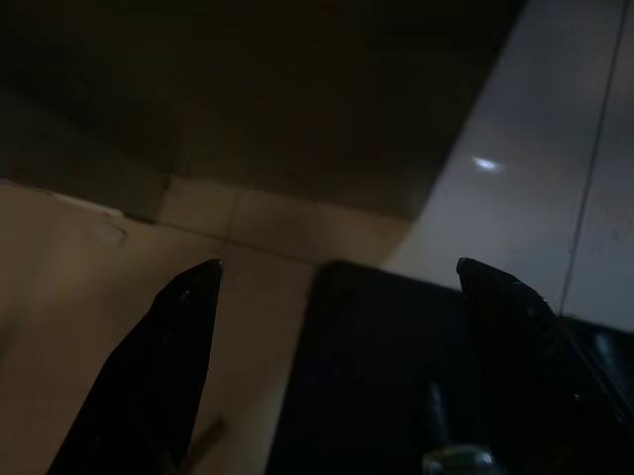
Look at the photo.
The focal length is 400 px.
1. depth of the spot at (12, 320) relative to the spot at (322, 272), how much more
No need to be exact. Tell me briefly.
Approximately 4 inches.
2. How far away does the spot at (593, 334) sit from the point where this was shot? No need to be exact. Answer in a sentence.
It's about 25 inches away.
3. How far is the spot at (157, 228) from where the picture was taken? No need to be exact. Tell me briefly.
Maybe 32 inches.
4. How much extra distance from the camera does the spot at (609, 49) have compared with the spot at (185, 276)? No need to be exact. Tell me briefly.
Around 24 inches, I think.
